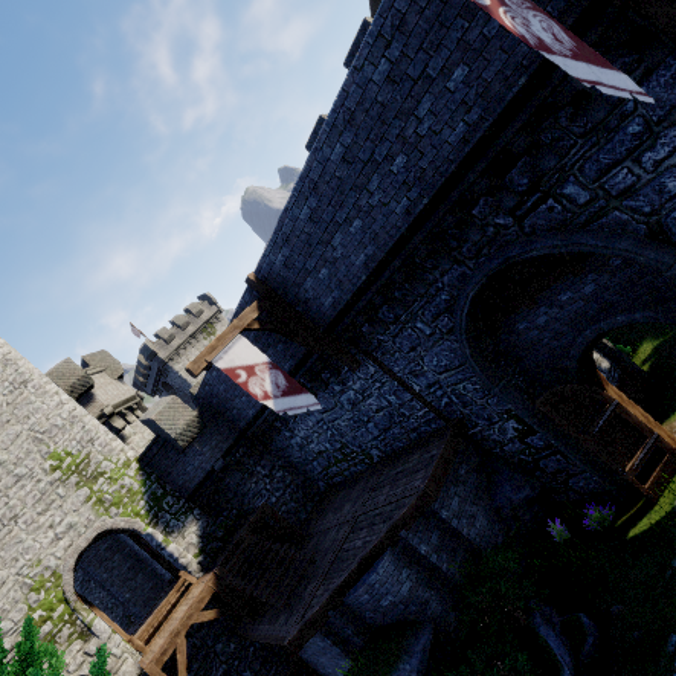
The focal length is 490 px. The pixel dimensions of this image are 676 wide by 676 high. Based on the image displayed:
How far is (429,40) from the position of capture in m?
7.53

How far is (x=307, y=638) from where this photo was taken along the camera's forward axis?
12.9 metres

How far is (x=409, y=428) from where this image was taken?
15.3 meters

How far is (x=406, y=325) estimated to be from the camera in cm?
1258

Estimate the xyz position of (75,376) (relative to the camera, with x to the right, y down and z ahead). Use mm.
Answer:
(-13032, 1834, 23929)

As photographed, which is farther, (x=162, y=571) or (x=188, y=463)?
(x=162, y=571)

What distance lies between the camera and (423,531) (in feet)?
41.5

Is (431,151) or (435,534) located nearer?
(431,151)

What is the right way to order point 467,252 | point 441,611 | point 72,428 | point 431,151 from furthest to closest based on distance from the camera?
point 72,428
point 441,611
point 467,252
point 431,151

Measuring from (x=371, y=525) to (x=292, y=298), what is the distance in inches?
261

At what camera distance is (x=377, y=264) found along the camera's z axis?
36.1 feet

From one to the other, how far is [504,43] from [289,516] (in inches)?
734

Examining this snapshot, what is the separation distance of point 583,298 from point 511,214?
2887mm

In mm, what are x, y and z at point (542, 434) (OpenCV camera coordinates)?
(4994, 2314, 12279)

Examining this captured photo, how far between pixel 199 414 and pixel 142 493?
146 inches

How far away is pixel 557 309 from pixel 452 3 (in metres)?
6.78

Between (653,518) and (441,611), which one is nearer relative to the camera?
(653,518)

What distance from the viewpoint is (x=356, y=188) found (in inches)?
395

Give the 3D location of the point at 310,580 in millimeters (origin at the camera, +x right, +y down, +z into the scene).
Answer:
(-829, 7112, 14802)

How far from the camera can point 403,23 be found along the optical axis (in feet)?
24.8

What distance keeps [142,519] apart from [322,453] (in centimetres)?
746

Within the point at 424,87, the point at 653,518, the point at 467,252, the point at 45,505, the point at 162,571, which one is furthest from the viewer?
the point at 162,571

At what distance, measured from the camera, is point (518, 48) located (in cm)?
702
